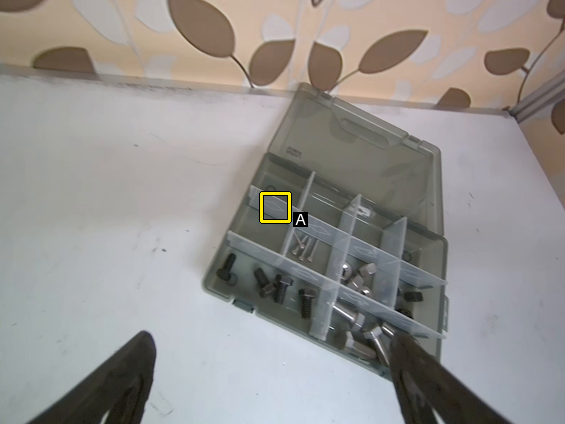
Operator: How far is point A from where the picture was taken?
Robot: Somewhere near 32.7cm.
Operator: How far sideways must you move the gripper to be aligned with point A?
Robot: It's 0.8cm right.
